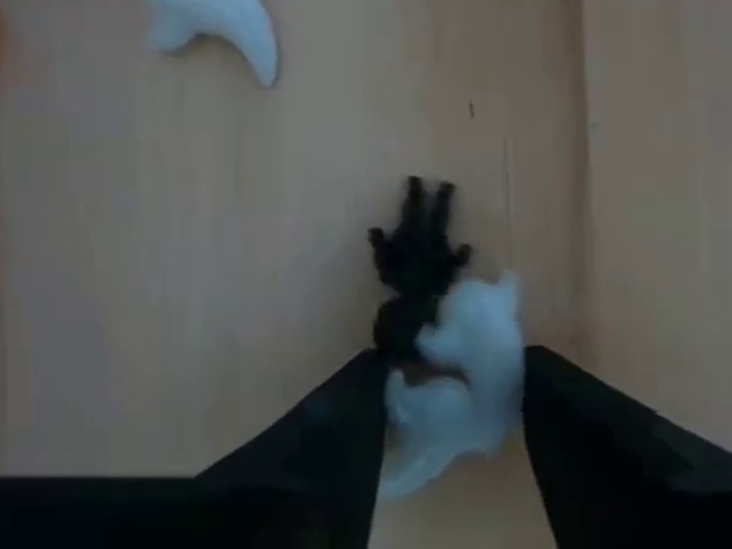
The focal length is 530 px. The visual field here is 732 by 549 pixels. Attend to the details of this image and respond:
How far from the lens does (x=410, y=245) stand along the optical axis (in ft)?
0.32

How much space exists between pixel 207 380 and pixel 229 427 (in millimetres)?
11

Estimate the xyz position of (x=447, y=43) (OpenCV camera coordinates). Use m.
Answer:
(0.017, -0.048, 0.109)

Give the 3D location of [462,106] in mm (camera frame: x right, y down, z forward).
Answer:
(20, -34, 108)

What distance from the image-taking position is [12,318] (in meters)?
0.11

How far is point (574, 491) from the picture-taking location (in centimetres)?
7.9

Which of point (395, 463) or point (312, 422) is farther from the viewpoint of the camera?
point (395, 463)

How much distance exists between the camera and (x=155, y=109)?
0.11m

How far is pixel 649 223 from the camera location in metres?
0.11

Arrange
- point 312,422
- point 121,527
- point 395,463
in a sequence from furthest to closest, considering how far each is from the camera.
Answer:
point 395,463 > point 312,422 > point 121,527

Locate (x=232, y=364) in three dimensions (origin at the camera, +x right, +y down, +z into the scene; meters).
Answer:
(-0.027, 0.018, 0.110)

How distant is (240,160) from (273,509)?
0.08 metres

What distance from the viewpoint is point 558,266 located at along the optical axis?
10.7 centimetres

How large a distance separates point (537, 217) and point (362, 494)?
0.06 meters

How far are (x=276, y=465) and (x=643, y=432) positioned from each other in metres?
0.05

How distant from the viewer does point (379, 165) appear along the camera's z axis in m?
0.11

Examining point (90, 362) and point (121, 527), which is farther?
point (90, 362)

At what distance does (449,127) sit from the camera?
108 millimetres

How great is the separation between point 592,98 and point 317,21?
0.06 metres

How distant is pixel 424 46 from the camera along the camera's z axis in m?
0.11

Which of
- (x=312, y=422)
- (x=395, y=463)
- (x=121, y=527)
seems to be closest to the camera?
(x=121, y=527)

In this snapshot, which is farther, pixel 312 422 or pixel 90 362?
pixel 90 362

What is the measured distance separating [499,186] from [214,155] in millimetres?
59
